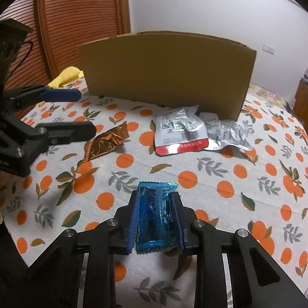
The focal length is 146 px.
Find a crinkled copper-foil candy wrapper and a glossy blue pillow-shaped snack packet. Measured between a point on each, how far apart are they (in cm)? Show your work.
Crinkled copper-foil candy wrapper: at (106, 141), depth ≈ 16.7 cm
Glossy blue pillow-shaped snack packet: at (154, 213), depth ≈ 10.6 cm
Gap in the image plane ≈ 8.4 cm
Depth gap = 16.7 - 10.6 = 6.1 cm
Straight-line distance = √(gap in the image plane² + depth gap²) = √(8.4² + 6.1²) = 10.4 cm
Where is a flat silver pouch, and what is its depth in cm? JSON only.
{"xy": [180, 132], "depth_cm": 17.3}
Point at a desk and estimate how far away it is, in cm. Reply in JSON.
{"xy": [264, 189], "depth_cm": 13.0}
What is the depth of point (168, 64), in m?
0.17
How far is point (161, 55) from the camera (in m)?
0.17
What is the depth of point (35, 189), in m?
0.14
